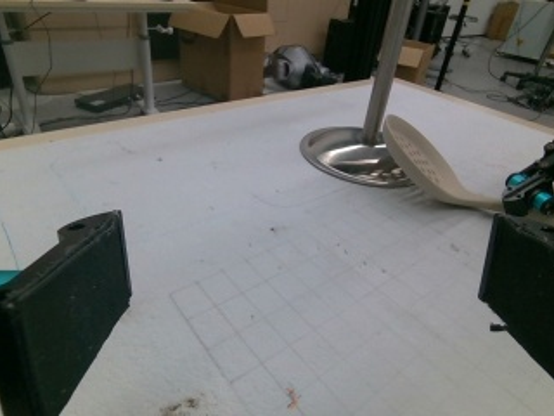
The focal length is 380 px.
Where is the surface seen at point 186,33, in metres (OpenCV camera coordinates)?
(-0.554, -1.062, 2.257)

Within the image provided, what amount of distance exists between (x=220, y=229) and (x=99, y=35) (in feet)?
6.885

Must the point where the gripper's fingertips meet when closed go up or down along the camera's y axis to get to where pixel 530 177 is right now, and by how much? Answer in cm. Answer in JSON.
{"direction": "up", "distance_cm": 3.3}

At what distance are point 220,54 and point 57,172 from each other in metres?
1.948

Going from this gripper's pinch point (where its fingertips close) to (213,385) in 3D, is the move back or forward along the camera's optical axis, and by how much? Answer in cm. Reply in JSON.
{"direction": "forward", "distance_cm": 7.6}

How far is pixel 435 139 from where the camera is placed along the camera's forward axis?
0.503 metres

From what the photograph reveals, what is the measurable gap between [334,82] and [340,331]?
243.9 centimetres

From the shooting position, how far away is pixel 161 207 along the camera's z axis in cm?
31.1

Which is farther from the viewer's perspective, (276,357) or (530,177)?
(530,177)

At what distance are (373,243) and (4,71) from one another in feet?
8.223

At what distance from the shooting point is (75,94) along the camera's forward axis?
7.194 ft

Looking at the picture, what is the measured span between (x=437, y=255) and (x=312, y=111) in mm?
313

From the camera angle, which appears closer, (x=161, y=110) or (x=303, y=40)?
(x=161, y=110)

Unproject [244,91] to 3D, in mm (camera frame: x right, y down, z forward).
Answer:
(-192, -699, 2233)

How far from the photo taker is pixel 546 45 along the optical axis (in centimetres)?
344.3

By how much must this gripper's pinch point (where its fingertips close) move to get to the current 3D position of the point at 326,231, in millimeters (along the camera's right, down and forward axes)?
(33, 13, 195)

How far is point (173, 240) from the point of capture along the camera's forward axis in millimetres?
278

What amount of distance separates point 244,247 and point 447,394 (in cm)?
15.6

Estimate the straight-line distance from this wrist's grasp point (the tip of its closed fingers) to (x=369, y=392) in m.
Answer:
0.128

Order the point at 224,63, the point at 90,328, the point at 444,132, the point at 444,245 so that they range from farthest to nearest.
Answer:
the point at 224,63 → the point at 444,132 → the point at 444,245 → the point at 90,328

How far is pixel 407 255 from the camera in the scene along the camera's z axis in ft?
0.958

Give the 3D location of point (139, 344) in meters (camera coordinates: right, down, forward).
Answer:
(-0.075, 0.074, 0.203)

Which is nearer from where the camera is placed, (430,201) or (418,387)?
(418,387)

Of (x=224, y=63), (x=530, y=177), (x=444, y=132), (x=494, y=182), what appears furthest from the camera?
(x=224, y=63)

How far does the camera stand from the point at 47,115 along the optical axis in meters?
1.938

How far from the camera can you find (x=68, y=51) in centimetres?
162.6

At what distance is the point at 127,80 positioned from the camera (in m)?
2.266
